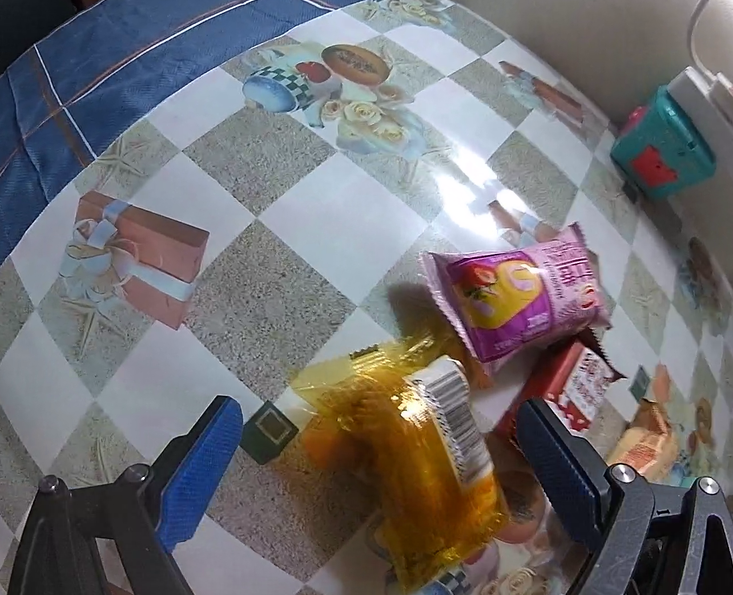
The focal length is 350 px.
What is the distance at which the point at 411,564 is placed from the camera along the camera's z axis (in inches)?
4.39

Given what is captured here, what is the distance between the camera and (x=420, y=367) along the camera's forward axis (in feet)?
0.443

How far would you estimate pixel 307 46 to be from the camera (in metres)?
0.209

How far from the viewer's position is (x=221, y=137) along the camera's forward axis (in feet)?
0.575

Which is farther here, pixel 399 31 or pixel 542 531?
pixel 399 31

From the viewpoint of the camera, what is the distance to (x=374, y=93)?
0.206 metres

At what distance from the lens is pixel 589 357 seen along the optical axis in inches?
6.15

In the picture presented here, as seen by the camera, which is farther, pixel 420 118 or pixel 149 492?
pixel 420 118

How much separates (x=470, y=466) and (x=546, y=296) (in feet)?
0.269

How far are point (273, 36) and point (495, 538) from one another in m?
0.363

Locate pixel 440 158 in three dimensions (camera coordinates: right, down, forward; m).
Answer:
(0.045, -0.086, 0.200)

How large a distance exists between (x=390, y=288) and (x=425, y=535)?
11.4 cm

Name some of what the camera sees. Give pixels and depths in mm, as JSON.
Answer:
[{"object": "orange snack packet", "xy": [419, 458], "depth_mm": 114}, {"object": "table", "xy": [293, 230], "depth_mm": 169}]

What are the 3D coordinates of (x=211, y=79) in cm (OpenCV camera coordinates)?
(-10.5, -14.7, 18.6)

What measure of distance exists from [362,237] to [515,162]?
12.9 cm

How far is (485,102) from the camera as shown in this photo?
0.746 ft

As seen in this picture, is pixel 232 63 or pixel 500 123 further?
pixel 500 123

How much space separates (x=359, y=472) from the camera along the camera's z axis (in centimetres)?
14.5
